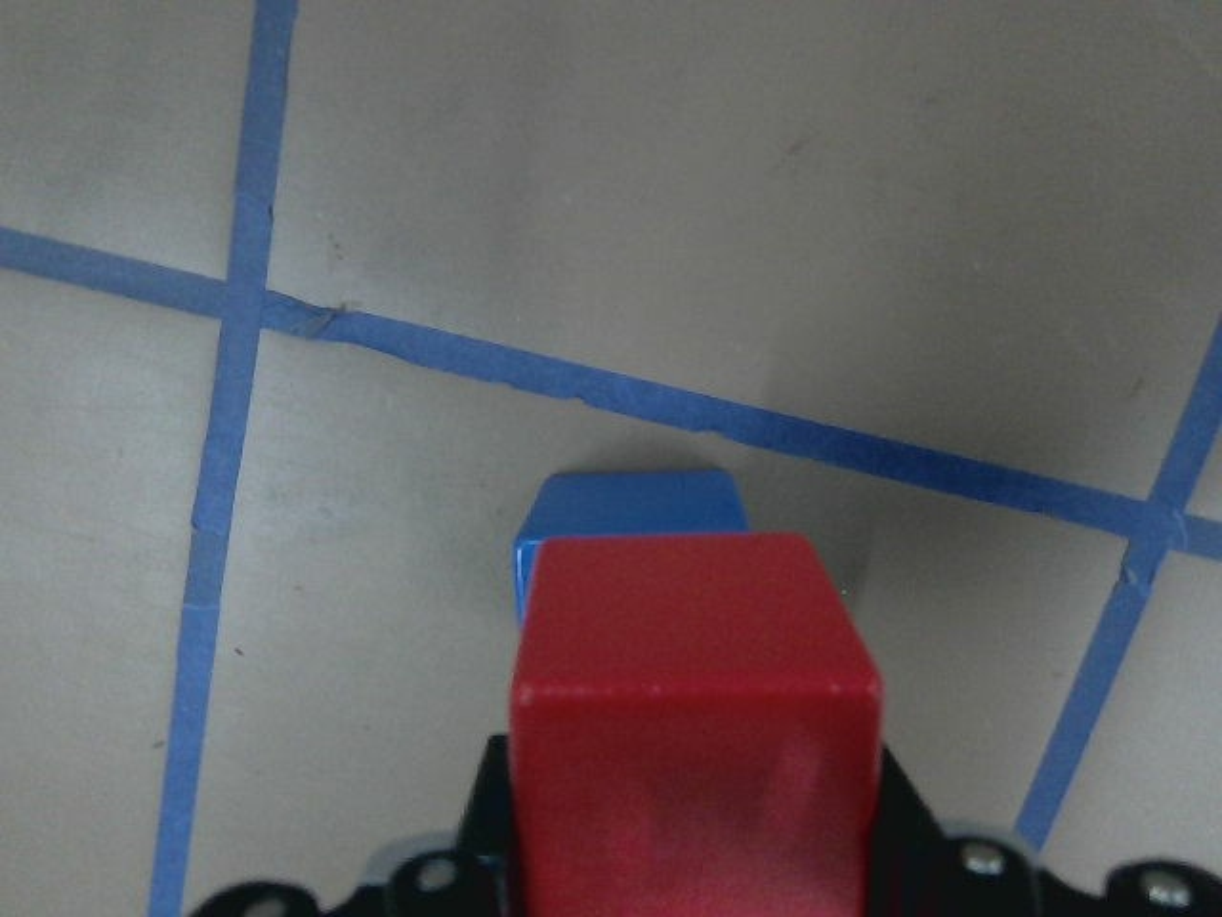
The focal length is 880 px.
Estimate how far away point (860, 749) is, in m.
0.12
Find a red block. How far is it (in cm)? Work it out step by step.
Pixel: (697, 711)
Edges: (510, 725), (879, 725)
Apparent size = 879 - 510 = 369 px
True size: about 5.0 cm
Depth = focal length * true size / apparent size = 880 * 5.0 / 369 = 11.9 cm
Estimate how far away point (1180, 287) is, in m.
0.21
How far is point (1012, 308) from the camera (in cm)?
21.4
